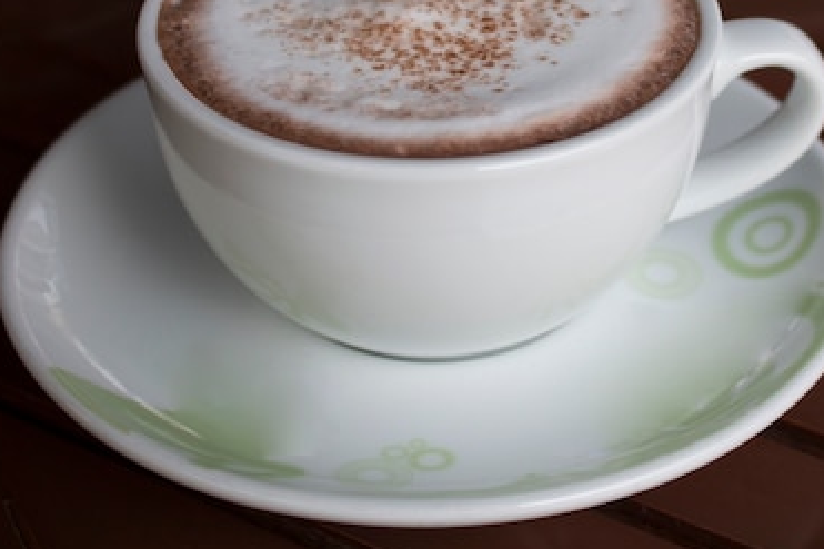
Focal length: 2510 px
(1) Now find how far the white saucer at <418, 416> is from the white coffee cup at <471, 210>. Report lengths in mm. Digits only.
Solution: 44
